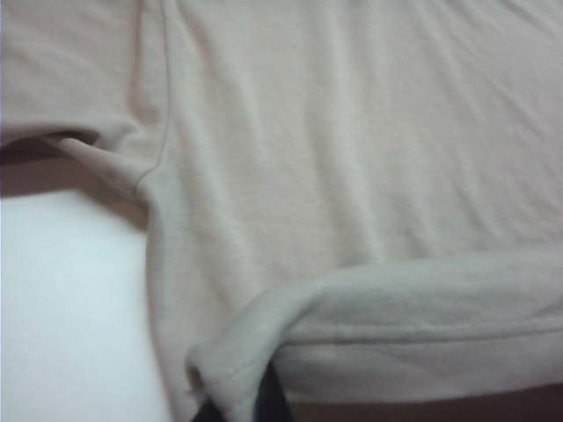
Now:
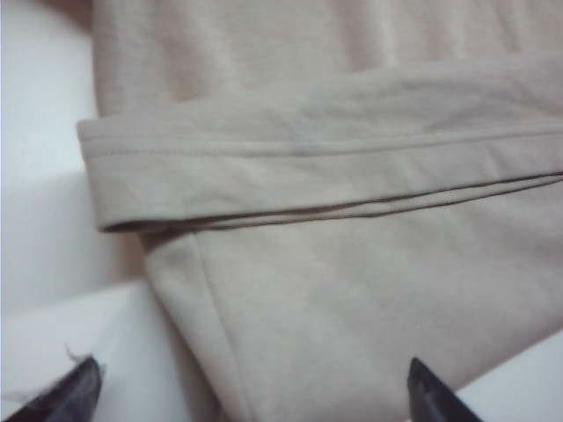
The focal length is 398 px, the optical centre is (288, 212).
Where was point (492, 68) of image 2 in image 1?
[453, 232]
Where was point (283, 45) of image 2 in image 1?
[285, 227]
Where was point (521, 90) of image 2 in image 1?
[481, 248]
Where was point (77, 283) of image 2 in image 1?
out of view
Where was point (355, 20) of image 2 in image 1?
[340, 203]
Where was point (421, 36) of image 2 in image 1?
[393, 210]
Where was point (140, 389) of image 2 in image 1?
out of view
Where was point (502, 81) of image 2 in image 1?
[463, 242]
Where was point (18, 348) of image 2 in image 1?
out of view
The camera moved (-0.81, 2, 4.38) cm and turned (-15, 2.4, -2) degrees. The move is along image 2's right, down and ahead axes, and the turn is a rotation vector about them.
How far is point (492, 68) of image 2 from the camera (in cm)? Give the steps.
Match in image 1: (453, 232)
Lens distortion: small
With the camera's turn undone = (453, 232) rotated by (15, -2.4, 2) degrees = (438, 133)
Disparity in y = 133 − 68 = 65 px
Pixels from centre = 133 − 212 = -79 px
Depth = (focal length × move down − pixels from centre × move ahead) ÷ disparity = (398 × 2 − (-79) × 4.38) ÷ 65 = (796 − (-346.02)) ÷ 65 = 1142.02 ÷ 65 = 17.6 cm
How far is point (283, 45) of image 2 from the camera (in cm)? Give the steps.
Match in image 1: (285, 227)
Lens distortion: small
With the camera's turn undone = (285, 227) rotated by (15, -2.4, 2) degrees = (269, 121)
Disparity in y = 121 − 45 = 76 px
Pixels from centre = 121 − 212 = -91 px
Depth = (focal length × move down − pixels from centre × move ahead) ÷ disparity = (398 × 2 − (-91) × 4.38) ÷ 76 = (796 − (-398.58)) ÷ 76 = 1194.58 ÷ 76 = 15.7 cm
